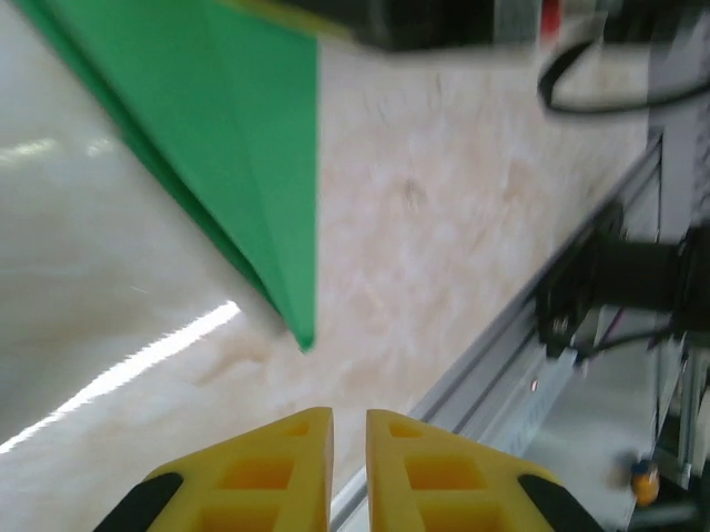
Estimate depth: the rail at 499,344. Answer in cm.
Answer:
Approx. 28.9 cm
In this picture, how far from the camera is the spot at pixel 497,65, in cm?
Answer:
Approx. 24.8 cm
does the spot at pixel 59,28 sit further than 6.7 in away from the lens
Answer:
No
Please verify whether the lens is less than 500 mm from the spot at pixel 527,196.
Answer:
Yes
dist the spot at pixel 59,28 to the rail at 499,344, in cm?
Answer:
Approx. 27.4 cm
